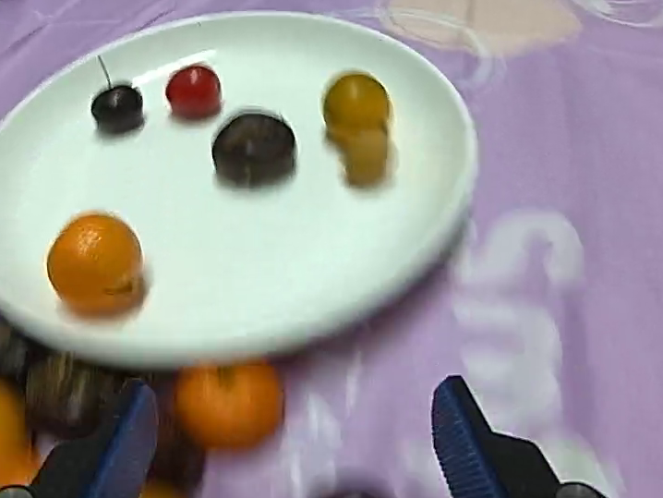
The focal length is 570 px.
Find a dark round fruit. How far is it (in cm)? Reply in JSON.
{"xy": [253, 146], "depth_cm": 26.8}
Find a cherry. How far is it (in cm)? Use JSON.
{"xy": [117, 106], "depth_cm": 30.7}
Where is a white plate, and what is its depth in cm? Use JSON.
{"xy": [2, 188], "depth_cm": 27.4}
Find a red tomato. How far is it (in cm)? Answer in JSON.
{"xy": [193, 91], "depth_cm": 30.8}
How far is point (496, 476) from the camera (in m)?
0.08
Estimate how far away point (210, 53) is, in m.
0.36
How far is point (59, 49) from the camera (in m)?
0.43
